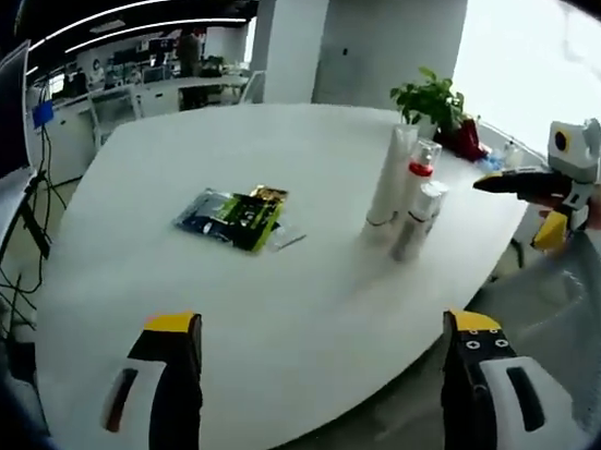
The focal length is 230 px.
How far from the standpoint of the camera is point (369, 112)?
1.26 metres

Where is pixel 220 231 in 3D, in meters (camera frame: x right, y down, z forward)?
(-0.122, 0.011, 0.339)

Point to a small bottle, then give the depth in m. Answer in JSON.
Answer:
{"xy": [420, 222], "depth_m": 0.279}

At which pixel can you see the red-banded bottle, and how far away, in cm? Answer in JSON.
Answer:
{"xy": [420, 170], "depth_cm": 29.5}

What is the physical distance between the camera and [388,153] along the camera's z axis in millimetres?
267

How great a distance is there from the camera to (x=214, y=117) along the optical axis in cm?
83.6

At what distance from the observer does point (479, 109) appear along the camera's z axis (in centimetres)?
161.1

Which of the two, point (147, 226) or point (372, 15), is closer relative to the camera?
point (147, 226)

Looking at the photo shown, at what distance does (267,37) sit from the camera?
209.5 centimetres

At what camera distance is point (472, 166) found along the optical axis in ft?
2.65

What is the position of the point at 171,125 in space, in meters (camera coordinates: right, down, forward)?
(-0.506, -0.368, 0.733)

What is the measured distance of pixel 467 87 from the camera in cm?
161.7

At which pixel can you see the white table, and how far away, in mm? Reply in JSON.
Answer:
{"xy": [295, 299], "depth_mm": 270}

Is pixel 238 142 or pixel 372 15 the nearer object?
pixel 238 142

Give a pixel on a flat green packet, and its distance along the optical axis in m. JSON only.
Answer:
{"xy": [236, 216], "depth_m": 0.370}

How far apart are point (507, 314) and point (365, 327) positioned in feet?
0.67

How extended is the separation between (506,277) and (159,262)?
1.717ft

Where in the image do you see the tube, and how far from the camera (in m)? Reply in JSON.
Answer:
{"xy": [388, 178], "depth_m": 0.290}

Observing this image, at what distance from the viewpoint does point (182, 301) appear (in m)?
0.24

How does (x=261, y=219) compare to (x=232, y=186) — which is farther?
(x=232, y=186)

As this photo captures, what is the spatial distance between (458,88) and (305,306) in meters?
2.68

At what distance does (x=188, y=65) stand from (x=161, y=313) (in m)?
4.14

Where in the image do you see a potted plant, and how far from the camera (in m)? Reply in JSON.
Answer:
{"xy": [436, 101], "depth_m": 0.761}
